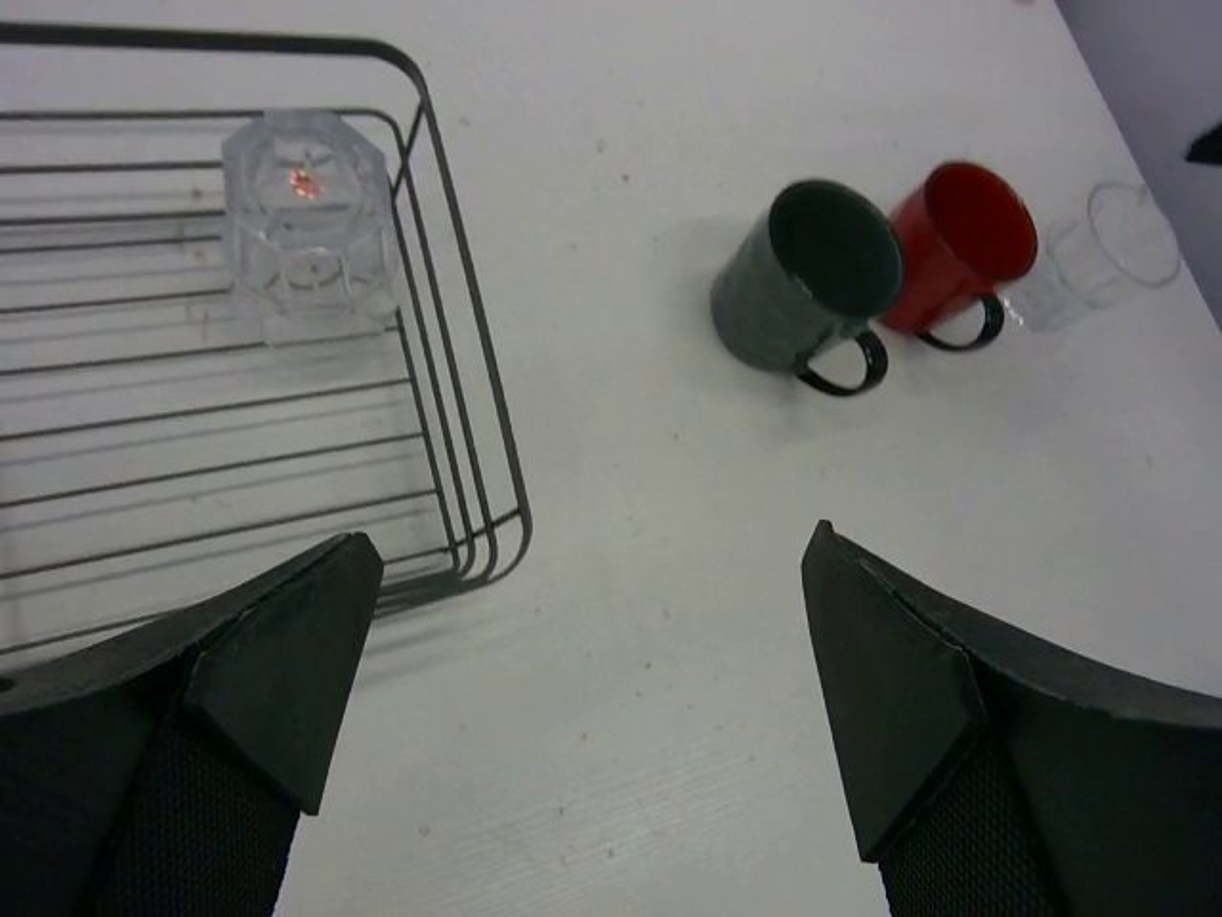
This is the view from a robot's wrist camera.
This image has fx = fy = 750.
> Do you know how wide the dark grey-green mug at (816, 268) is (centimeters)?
9.2 cm
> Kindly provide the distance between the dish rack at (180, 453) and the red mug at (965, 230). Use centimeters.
49.7 cm
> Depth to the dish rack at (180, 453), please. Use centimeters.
35.4 cm
